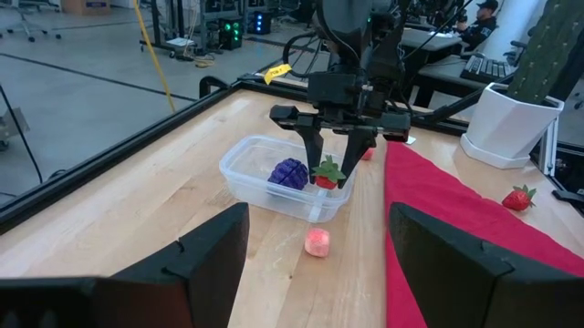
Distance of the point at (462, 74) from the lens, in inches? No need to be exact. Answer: 41in
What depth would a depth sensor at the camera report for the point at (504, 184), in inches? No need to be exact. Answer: 21in
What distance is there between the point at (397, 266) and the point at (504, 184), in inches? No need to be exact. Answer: 14in
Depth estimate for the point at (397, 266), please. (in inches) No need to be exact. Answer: 13in
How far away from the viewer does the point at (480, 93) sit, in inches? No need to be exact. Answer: 26in
